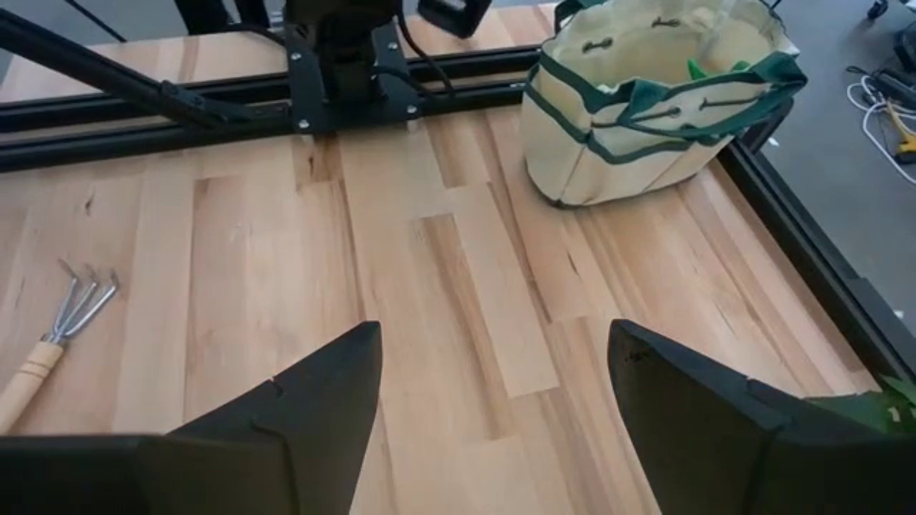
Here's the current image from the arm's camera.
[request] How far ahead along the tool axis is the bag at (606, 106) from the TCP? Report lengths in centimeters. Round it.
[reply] 24 centimeters
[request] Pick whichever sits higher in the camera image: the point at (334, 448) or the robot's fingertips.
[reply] the robot's fingertips
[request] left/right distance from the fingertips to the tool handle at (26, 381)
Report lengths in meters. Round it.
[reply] 0.31 meters left
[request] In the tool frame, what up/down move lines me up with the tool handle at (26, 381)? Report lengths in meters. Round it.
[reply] 0.14 meters down
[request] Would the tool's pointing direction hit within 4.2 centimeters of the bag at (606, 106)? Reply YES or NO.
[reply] NO
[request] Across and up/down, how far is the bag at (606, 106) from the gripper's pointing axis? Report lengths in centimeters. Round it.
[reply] 9 centimeters right and 4 centimeters up
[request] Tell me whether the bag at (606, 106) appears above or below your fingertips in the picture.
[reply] above
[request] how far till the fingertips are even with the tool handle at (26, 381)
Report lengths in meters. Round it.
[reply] 0.17 meters
